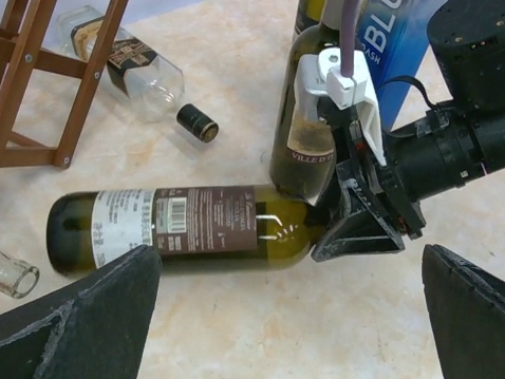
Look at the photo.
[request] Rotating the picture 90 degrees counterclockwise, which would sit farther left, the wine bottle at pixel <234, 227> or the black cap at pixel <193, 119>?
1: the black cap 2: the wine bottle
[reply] 1
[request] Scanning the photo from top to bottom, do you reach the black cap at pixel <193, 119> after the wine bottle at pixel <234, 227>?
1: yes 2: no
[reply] 2
